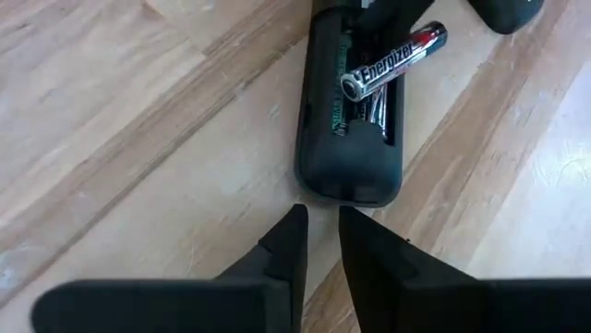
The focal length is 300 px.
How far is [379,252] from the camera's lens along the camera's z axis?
6.9 centimetres

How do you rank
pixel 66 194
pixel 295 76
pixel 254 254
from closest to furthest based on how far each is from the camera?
pixel 254 254 → pixel 66 194 → pixel 295 76

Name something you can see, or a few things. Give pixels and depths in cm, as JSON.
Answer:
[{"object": "black remote", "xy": [350, 176], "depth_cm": 10.3}, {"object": "battery", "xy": [392, 59], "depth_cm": 10.6}]

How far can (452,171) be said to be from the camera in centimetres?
13.1

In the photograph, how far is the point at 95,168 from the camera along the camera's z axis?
0.320 feet

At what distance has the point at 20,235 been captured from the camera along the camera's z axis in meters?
0.089

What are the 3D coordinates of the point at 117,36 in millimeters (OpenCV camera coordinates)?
(-66, -48, 108)

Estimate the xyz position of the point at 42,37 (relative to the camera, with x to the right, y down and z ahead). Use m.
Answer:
(-0.088, -0.045, 0.102)

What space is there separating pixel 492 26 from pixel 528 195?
8.8cm

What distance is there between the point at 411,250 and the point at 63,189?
105 mm

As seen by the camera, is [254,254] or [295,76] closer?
[254,254]

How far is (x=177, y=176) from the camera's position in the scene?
10.3 centimetres

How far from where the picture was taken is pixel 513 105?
0.147m

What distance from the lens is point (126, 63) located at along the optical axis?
0.350 feet

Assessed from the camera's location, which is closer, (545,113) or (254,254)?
(254,254)

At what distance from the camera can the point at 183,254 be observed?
0.323 feet

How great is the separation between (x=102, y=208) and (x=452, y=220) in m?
0.132

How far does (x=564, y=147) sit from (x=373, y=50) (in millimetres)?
118
